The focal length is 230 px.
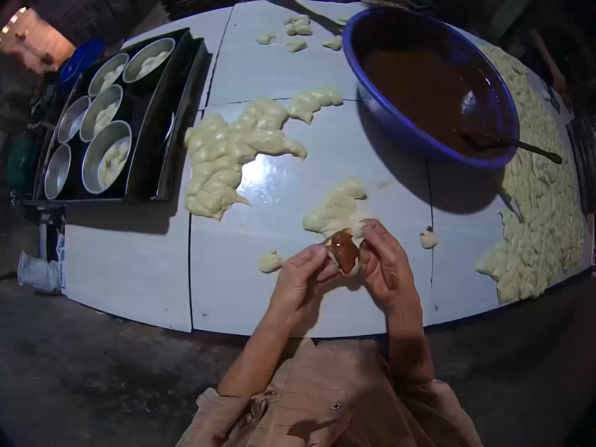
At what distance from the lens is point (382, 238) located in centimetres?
30.9

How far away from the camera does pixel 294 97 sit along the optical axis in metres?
0.442

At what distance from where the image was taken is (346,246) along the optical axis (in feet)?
1.028

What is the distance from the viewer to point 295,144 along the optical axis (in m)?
0.420

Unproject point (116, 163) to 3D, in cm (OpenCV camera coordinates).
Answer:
(-37.0, -12.5, 34.6)

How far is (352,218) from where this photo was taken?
1.368 ft

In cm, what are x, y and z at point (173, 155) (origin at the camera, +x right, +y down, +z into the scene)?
(-25.7, -14.4, 41.1)

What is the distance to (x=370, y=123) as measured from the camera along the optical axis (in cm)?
42.6

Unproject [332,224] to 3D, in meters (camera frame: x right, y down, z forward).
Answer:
(0.061, 0.001, 0.407)

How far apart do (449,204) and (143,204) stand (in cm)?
63.3

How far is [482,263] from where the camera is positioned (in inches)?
15.86

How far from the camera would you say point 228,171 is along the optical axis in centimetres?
42.0

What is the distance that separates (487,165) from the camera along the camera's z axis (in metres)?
0.282

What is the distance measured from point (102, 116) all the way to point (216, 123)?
0.321m
